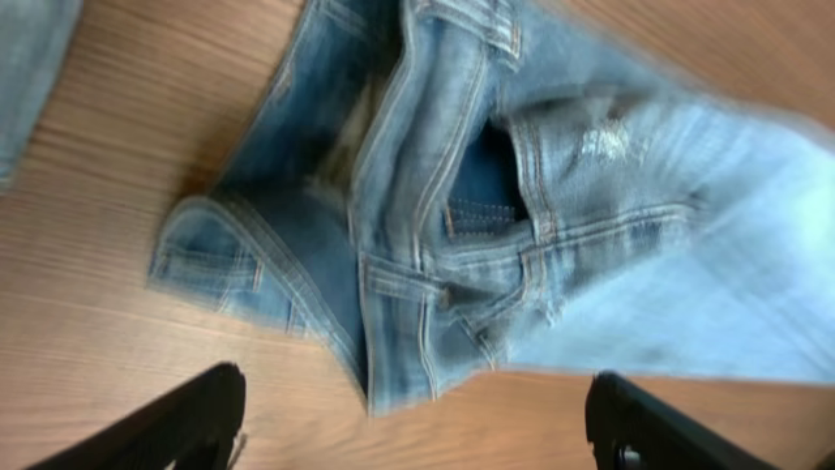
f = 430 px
Input: Are my fingertips within 0.3 m of the jeans located at (497,204)?
Output: Yes
